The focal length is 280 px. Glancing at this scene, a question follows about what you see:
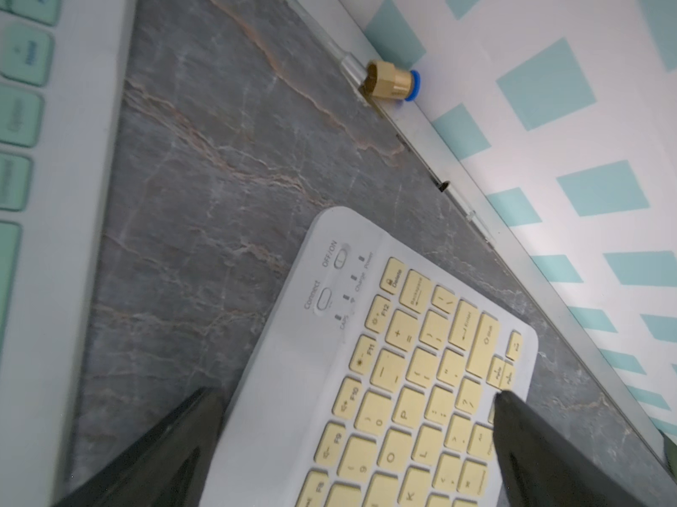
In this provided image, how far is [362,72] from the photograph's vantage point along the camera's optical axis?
0.133 meters

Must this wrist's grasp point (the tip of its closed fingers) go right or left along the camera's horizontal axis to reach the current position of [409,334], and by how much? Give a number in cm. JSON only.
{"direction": "right", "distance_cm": 2.8}

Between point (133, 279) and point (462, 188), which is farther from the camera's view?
point (462, 188)

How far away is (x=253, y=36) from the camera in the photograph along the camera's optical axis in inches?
4.23

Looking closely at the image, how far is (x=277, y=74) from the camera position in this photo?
0.363ft

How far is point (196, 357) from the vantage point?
0.098 m

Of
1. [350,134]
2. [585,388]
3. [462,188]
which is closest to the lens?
[350,134]

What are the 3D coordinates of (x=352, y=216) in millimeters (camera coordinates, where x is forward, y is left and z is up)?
(121, -6, 15)

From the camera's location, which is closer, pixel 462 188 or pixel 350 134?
pixel 350 134

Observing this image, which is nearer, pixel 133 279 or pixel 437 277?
pixel 133 279

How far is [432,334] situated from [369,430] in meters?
0.048

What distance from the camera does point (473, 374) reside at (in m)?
0.145

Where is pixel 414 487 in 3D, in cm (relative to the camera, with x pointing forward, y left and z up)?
(12.9, -3.5, -9.9)

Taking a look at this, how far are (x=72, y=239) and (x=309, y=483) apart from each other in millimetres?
110

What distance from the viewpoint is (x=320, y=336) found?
0.373 feet

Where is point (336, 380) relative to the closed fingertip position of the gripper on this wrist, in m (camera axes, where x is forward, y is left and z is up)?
(0.019, 0.006, 0.000)

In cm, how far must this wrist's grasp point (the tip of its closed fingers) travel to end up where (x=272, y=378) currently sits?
3.1

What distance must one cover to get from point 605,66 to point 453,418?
15.1 centimetres

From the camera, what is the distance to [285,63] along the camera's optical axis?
112 millimetres

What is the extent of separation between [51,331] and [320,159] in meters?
0.097

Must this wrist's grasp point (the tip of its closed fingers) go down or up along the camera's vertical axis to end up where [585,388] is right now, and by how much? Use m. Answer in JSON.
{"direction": "down", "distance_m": 0.041}

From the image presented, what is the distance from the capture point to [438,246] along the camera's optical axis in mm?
141

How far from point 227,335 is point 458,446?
0.402ft

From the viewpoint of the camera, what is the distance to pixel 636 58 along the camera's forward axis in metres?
0.088

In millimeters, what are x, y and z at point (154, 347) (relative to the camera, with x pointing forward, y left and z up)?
(93, 58, -28)

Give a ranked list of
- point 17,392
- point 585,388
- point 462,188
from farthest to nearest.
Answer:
point 585,388 > point 462,188 > point 17,392

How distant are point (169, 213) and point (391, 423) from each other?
11.7 centimetres
